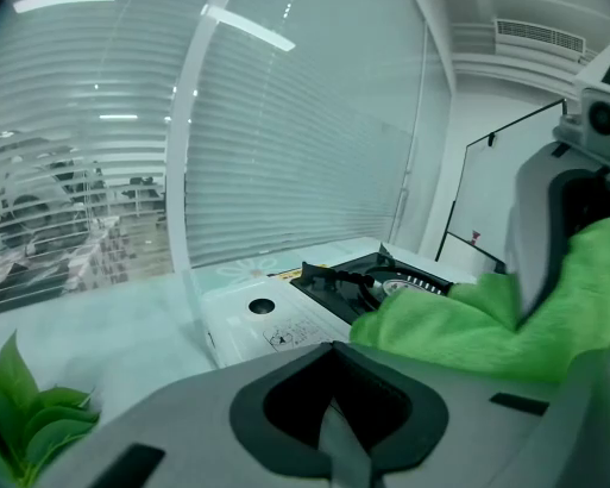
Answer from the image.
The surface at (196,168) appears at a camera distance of 33 centimeters.
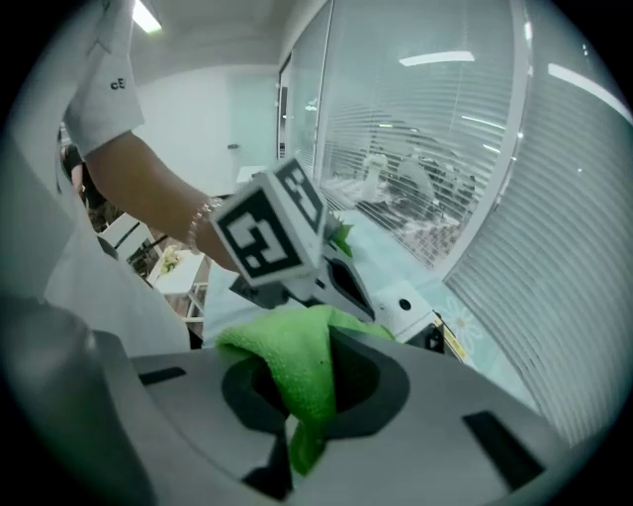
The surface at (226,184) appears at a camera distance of 245 centimeters.
